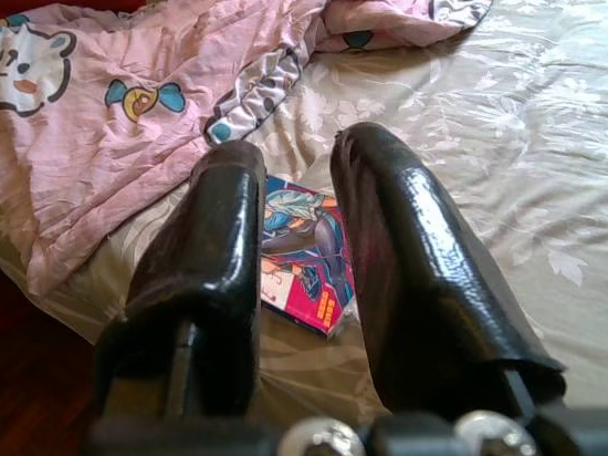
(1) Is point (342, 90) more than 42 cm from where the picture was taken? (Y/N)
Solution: Y
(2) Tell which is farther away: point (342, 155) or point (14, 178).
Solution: It would be point (14, 178).
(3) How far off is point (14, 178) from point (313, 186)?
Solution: Just about 39.5 cm.
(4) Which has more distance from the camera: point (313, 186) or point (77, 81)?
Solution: Point (77, 81) is deeper.
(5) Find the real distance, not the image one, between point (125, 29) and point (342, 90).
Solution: Best guess: 44.0 cm.
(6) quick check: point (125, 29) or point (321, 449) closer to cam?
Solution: Point (321, 449) sits closer.
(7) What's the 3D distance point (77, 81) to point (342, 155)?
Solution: Roughly 68.1 cm.
